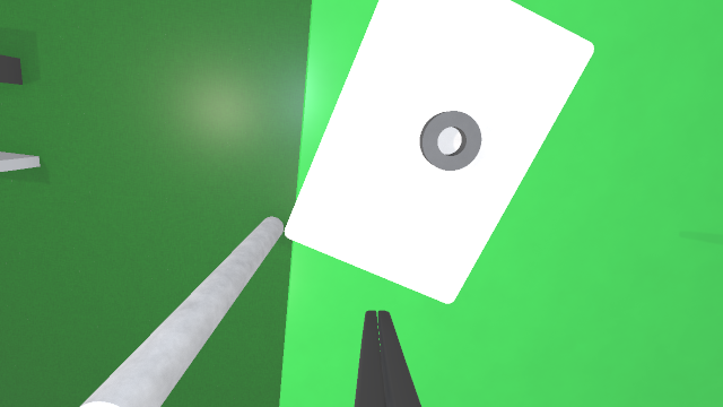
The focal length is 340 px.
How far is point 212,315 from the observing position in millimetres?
716

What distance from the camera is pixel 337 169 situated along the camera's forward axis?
0.404m

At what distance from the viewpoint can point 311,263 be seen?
0.432 m

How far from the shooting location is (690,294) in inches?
17.44

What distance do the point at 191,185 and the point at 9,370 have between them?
1224 mm

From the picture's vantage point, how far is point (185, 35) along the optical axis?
119.7 centimetres

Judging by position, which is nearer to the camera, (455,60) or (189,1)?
(455,60)

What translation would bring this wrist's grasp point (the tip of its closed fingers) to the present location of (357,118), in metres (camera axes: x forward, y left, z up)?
(0.245, 0.011, 0.145)

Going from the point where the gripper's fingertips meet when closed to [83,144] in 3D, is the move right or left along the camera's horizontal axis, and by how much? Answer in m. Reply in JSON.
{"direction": "left", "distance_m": 1.053}

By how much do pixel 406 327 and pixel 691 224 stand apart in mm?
376

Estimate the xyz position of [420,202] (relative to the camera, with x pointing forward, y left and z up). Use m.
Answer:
(0.414, -0.072, 0.001)

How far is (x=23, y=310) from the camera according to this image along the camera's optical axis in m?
1.446

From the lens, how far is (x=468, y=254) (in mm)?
429

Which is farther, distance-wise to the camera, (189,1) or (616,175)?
(189,1)

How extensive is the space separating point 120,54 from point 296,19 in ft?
2.098

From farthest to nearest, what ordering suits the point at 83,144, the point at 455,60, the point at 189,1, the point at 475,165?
the point at 83,144 > the point at 189,1 > the point at 475,165 > the point at 455,60

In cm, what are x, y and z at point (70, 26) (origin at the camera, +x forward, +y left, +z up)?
(119.0, 101.3, 61.5)

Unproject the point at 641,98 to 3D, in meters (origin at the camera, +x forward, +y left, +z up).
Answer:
(0.386, -0.316, 0.118)

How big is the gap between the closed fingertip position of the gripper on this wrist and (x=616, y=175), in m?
0.403

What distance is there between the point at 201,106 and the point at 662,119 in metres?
1.294

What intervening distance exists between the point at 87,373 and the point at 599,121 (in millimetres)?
2052

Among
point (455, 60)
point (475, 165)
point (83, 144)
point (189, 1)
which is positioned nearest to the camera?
point (455, 60)

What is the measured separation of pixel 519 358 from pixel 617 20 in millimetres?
423

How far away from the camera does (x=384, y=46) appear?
0.373m

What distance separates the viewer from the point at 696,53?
0.375 meters
